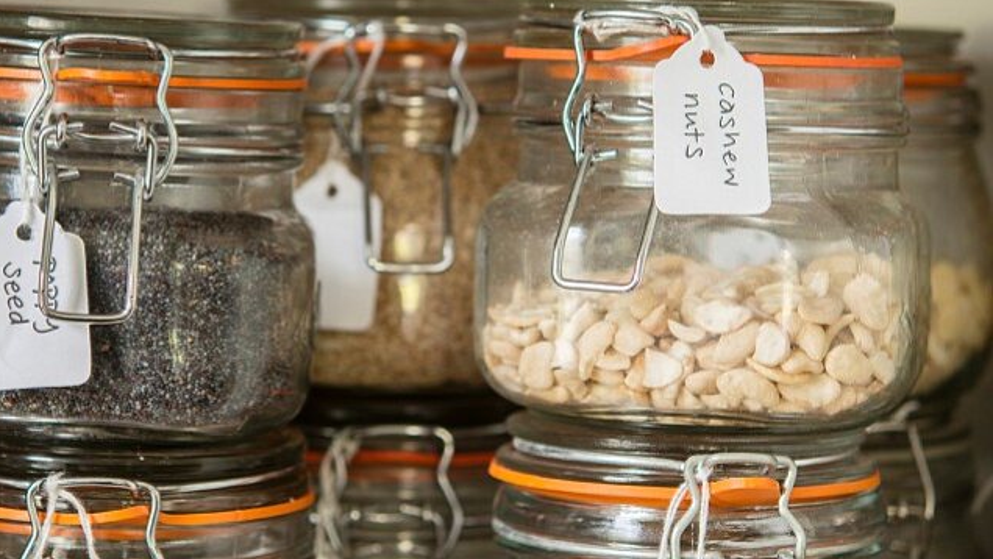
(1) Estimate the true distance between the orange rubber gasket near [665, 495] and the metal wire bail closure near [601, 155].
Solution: 8.3 centimeters
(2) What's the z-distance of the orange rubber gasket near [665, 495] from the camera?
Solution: 69.5 centimeters
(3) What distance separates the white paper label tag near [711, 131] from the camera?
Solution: 68.2 centimeters
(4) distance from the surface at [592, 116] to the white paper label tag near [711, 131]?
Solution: 3.5 centimeters
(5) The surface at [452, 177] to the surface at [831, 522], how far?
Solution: 14.6 centimeters
